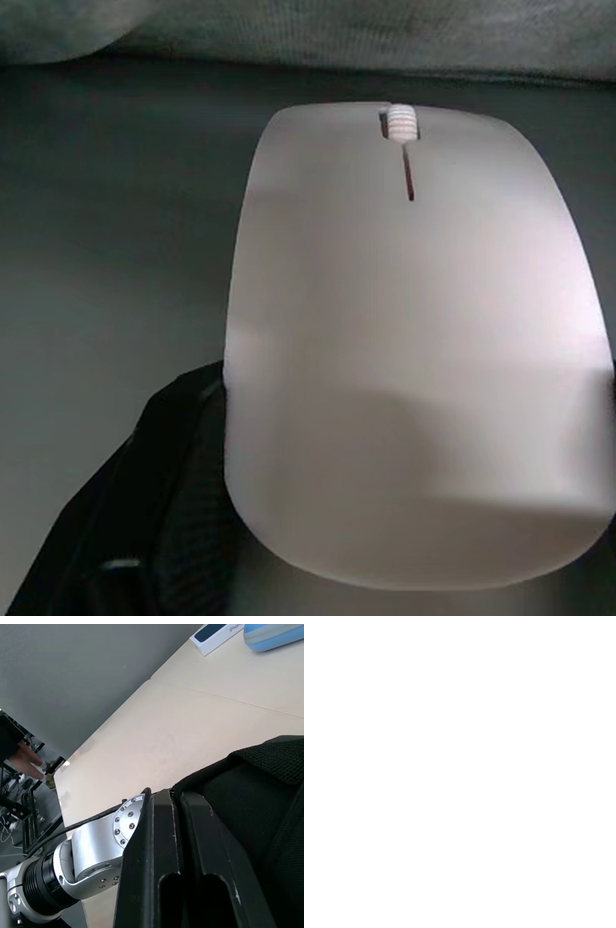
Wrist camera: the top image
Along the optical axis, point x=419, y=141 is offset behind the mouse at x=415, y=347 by 3.4 cm.
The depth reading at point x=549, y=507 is 7.6 cm.
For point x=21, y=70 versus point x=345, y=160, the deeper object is point x=21, y=70.
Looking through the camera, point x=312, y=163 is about 11.4 cm away.
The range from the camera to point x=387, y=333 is 8.6 cm.
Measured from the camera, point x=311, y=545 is 7.6 cm away.
